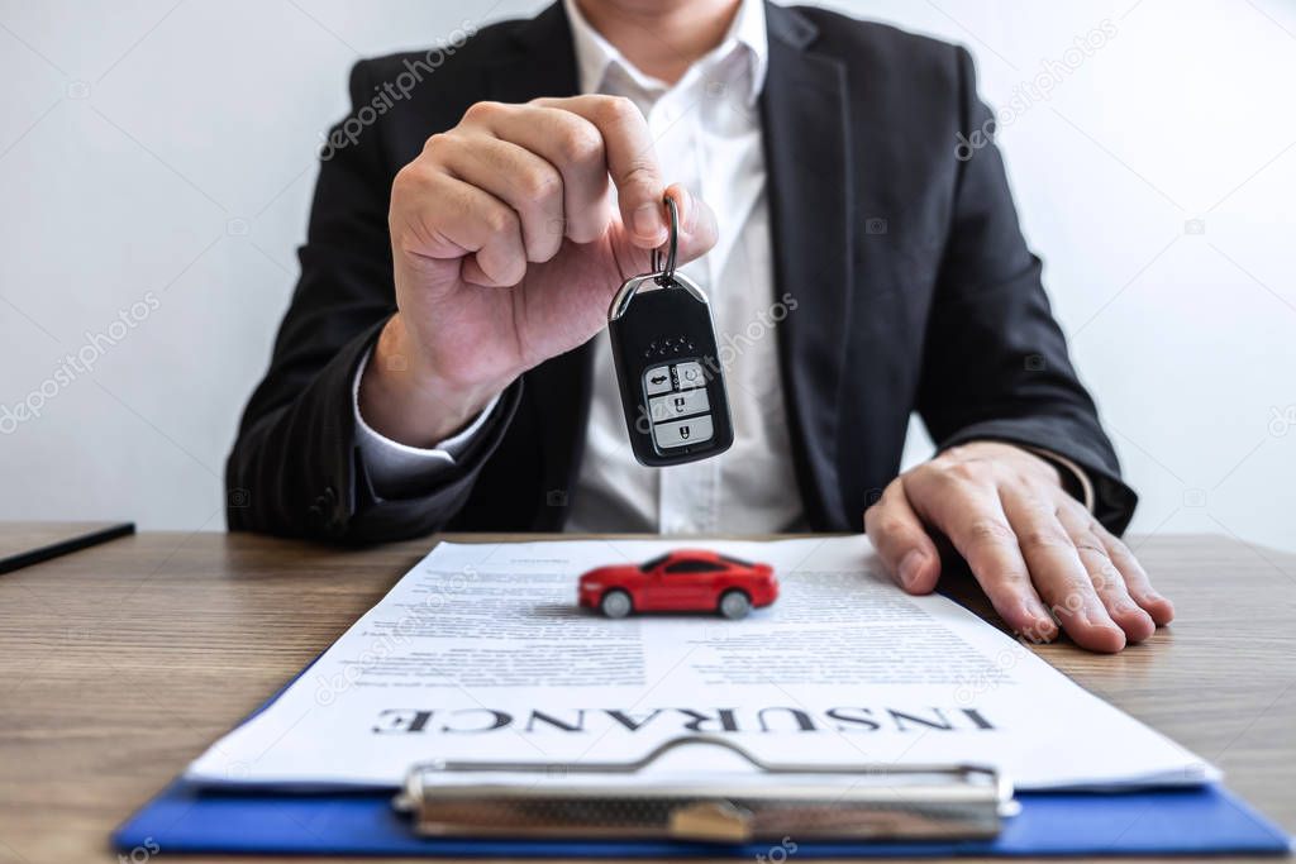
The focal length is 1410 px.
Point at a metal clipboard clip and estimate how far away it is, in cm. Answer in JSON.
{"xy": [710, 802], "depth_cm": 27.2}
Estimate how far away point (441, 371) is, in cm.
51.2
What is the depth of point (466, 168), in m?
0.428
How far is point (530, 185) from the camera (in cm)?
41.5
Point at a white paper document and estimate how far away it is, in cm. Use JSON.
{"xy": [679, 677], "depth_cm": 34.6}
